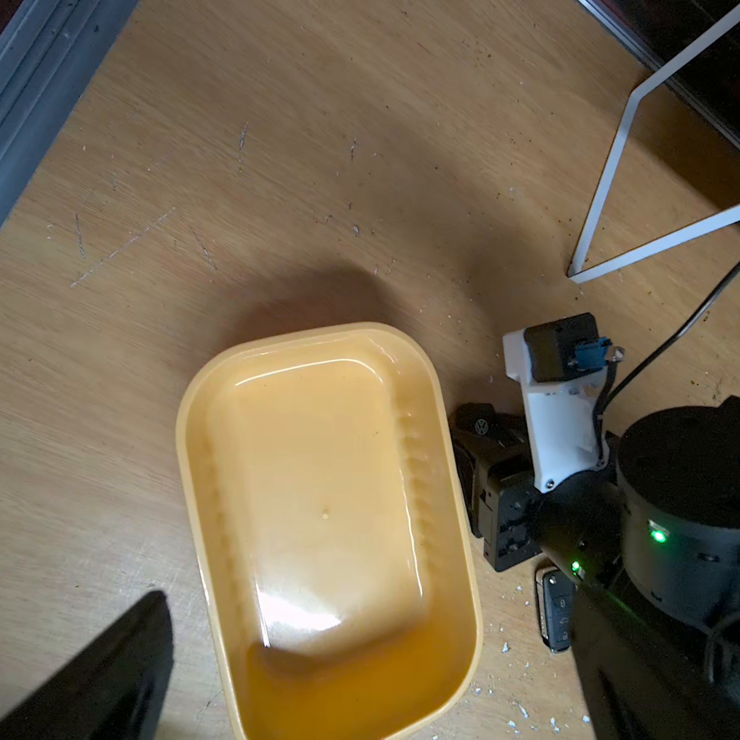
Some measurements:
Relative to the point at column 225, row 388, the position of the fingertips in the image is lower.
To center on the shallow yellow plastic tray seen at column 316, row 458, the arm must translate left.
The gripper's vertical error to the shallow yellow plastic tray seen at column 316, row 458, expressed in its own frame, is 112 mm down.
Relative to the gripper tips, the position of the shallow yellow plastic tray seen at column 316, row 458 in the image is higher.
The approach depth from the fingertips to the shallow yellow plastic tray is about 197 mm.
